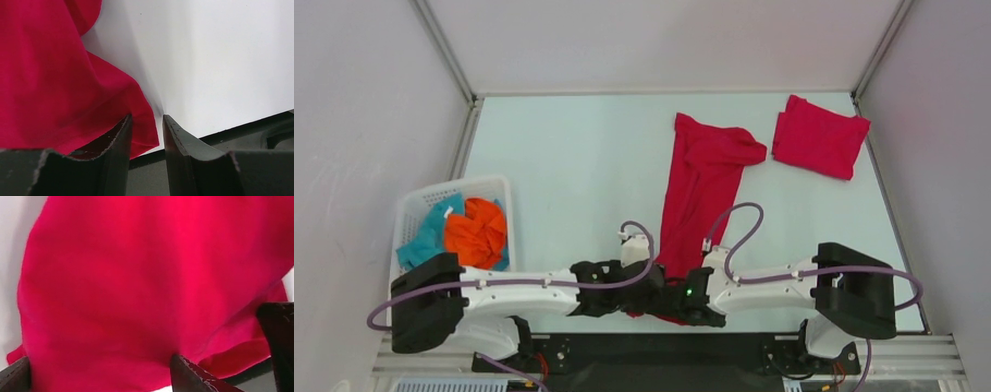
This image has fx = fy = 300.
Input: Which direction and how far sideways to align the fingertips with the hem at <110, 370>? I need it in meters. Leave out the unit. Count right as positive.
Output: +0.005
